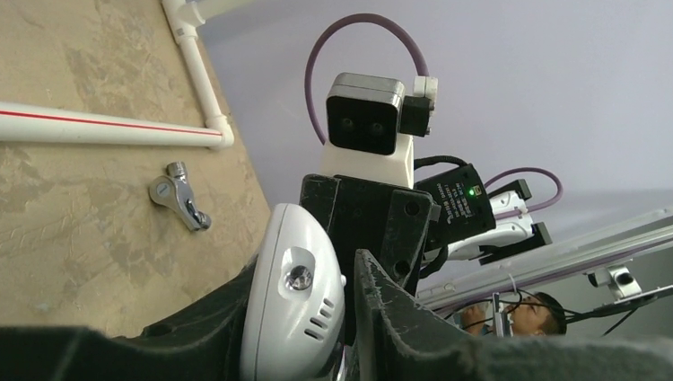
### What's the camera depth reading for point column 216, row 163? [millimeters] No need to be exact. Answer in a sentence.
The distance between the lens and point column 216, row 163 is 582 mm.

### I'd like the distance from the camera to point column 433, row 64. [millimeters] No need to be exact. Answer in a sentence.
In this image, the depth of point column 433, row 64 is roughly 761 mm.

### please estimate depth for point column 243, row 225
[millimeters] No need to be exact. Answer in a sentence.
Judging by eye, point column 243, row 225 is 607 mm from the camera.

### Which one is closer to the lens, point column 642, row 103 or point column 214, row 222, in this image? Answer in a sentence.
Between point column 642, row 103 and point column 214, row 222, the one closer to the camera is point column 214, row 222.

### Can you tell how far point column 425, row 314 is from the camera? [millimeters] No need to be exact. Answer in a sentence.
Point column 425, row 314 appears at a camera distance of 86 mm.

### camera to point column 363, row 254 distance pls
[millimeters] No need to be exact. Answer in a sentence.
The scene depth at point column 363, row 254 is 135 mm.

